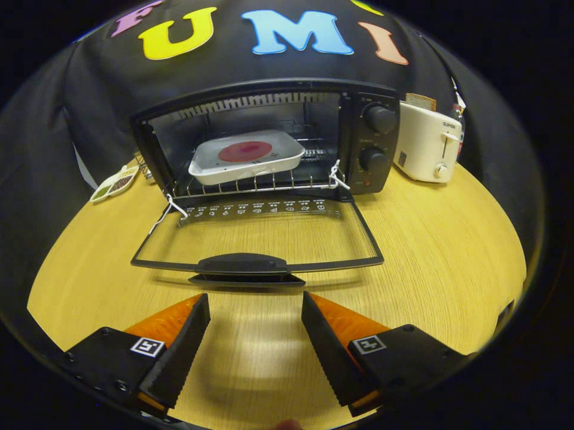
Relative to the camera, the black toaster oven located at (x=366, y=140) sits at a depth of 19 centimeters.
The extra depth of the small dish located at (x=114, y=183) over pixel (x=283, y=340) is 21 centimeters.
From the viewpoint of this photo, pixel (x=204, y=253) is 20 centimeters away.
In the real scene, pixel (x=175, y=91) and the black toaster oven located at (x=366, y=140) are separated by 67 centimeters, point to point.
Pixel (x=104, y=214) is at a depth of 26 centimeters.
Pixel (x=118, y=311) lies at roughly 13 centimeters from the camera.
